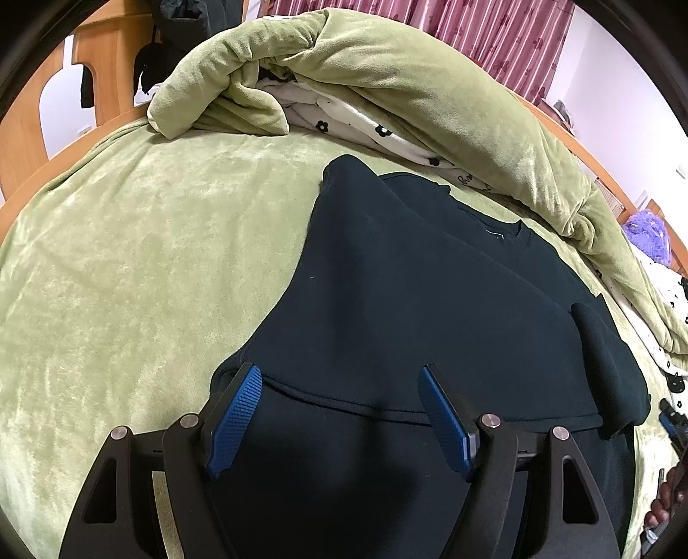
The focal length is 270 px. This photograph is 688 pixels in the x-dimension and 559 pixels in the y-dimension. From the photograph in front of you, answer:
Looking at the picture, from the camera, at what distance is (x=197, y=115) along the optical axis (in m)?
0.321

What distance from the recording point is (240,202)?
0.250 m

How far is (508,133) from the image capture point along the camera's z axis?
11.94 inches

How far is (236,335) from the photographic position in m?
0.167

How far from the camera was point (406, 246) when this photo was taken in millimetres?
242

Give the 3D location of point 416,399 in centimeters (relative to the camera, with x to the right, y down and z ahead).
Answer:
(4.9, 6.4, 15.7)

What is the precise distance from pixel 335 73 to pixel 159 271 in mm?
370

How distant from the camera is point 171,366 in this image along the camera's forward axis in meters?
0.142

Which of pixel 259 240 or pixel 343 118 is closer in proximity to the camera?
pixel 259 240

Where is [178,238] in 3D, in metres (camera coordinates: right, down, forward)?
(-0.148, -0.056, 0.206)

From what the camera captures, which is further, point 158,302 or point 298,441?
point 158,302

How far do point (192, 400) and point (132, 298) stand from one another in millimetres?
101

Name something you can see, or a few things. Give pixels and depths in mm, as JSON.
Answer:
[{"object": "green bed cover", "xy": [150, 280], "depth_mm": 175}, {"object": "dark navy sweatshirt", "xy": [430, 301], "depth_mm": 208}, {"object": "rolled green quilt", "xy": [387, 86], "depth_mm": 289}]

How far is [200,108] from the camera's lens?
311 millimetres

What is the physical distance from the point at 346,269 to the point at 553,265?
0.362 m

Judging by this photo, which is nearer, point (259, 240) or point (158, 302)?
point (158, 302)

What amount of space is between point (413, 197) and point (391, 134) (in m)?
0.139

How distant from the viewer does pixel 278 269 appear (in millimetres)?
207
